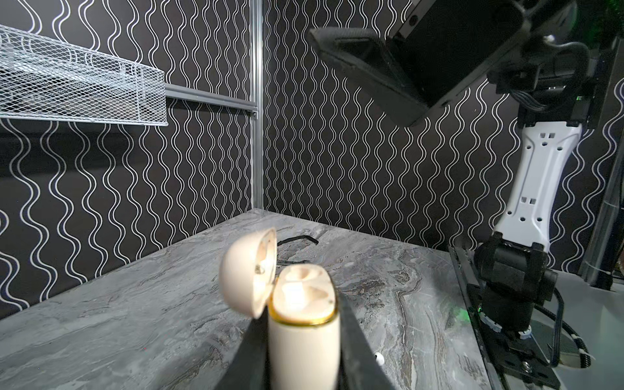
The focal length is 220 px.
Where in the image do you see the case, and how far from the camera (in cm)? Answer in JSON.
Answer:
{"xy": [304, 344], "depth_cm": 5.8}

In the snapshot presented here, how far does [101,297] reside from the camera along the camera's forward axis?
41.6cm

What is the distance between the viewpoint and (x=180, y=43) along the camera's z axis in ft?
2.07

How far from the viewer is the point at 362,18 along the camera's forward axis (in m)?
0.68

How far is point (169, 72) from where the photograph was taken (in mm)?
613

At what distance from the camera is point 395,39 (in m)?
0.15

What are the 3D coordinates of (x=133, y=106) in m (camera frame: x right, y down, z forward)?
(-0.333, -0.140, 0.418)

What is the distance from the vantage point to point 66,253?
45.7 centimetres

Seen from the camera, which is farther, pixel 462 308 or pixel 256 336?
pixel 462 308

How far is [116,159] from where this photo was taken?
522 millimetres

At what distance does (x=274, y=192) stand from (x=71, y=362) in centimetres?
72.4

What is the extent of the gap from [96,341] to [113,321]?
0.119 feet

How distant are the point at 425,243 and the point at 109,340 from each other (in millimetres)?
779

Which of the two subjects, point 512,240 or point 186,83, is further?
point 186,83

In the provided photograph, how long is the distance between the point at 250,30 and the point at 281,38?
0.459 feet

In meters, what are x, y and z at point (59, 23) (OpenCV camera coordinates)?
(-0.473, -0.288, 0.415)

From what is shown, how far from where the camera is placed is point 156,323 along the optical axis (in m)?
0.37

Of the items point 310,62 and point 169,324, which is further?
point 310,62
